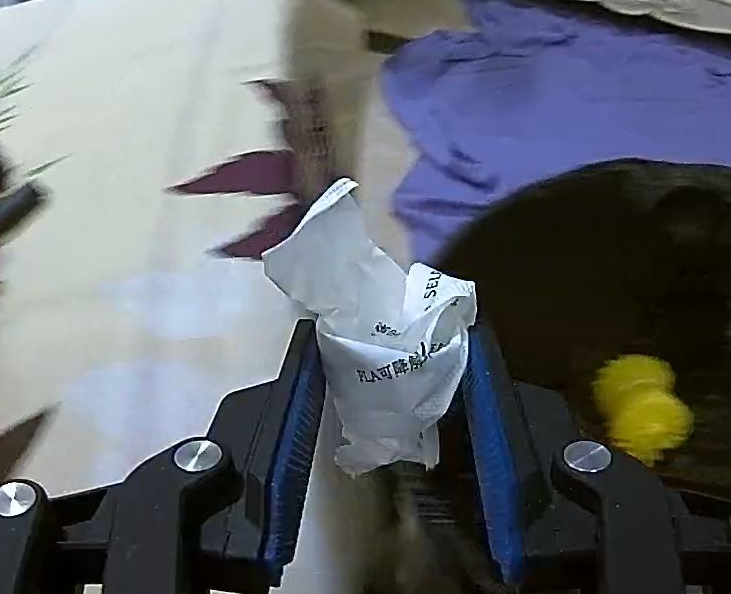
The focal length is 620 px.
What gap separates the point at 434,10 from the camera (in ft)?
5.070

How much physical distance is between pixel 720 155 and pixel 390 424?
1.268 metres

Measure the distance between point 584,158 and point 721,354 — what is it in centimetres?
86.9

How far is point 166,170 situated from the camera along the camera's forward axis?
0.829 feet

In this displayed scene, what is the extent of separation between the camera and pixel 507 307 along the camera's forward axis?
0.344 metres

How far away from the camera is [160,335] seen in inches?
7.91

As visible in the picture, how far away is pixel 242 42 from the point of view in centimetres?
31.8

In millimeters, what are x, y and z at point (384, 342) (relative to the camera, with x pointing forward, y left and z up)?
(115, -3, -8)

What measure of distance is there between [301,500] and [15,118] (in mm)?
306

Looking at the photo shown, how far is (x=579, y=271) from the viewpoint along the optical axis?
35.9 centimetres

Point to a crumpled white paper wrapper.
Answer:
(382, 341)

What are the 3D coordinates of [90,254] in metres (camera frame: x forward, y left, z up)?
(0.226, 0.108, 0.013)

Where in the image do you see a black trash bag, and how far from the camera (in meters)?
(716, 322), 0.348 meters

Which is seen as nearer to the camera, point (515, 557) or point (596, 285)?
point (515, 557)

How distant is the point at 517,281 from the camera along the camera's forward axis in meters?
0.342

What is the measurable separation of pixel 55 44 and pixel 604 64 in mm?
1311

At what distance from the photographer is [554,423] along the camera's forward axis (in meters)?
0.091

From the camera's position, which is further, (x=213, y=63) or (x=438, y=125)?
(x=438, y=125)

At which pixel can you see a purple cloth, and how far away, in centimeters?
[594, 101], 123.6 centimeters

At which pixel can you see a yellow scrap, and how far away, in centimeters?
[641, 407], 36.3 centimeters

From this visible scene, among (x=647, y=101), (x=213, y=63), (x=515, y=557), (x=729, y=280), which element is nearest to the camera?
(x=515, y=557)
